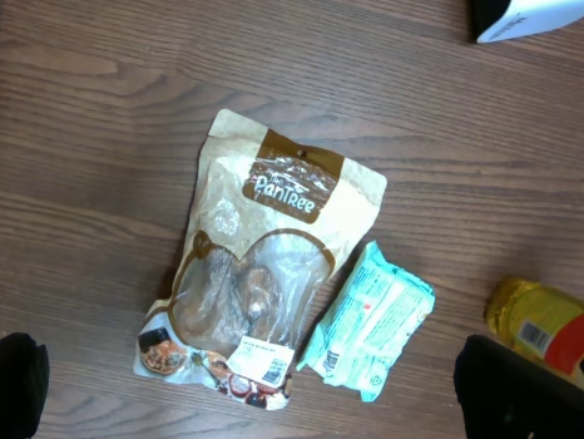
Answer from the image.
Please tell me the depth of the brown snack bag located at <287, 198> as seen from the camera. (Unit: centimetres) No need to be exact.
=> Approx. 34 cm
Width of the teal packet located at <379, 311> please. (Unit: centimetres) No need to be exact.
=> Approx. 7 cm
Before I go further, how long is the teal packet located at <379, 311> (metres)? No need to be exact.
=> Approx. 0.12 m
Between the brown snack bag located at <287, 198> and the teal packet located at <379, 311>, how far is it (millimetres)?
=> Approx. 121 mm
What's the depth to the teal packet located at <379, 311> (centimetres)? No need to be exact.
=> Approx. 34 cm
